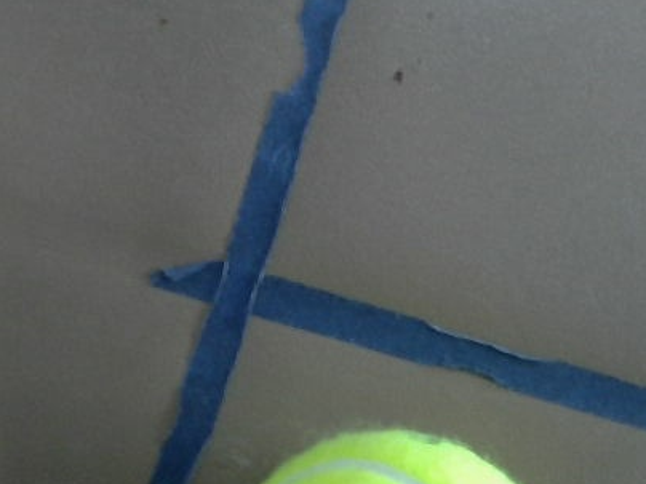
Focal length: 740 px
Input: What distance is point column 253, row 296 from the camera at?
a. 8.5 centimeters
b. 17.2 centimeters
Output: b
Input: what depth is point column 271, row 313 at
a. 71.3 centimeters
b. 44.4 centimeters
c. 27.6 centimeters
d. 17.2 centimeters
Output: d
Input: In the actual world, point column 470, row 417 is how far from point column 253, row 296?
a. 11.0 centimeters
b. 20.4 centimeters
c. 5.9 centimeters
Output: c
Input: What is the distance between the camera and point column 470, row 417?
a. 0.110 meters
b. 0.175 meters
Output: b
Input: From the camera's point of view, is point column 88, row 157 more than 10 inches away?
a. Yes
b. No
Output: b
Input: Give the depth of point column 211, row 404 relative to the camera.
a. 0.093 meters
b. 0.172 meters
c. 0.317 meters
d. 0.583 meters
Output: b
